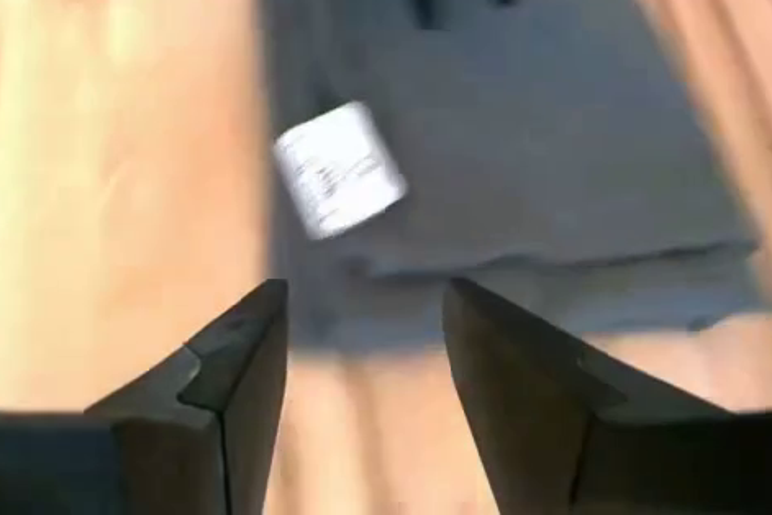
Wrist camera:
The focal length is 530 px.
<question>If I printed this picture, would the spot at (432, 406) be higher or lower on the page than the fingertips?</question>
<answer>In the picture, the spot at (432, 406) appears lower than the fingertips.</answer>
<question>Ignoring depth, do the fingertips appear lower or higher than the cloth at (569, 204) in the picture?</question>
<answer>In the picture, the fingertips appear lower than the cloth at (569, 204).</answer>
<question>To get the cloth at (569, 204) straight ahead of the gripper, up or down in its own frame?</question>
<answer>The gripper should go down.</answer>
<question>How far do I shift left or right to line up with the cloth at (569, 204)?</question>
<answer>About 4.7 in to the right, I think.</answer>
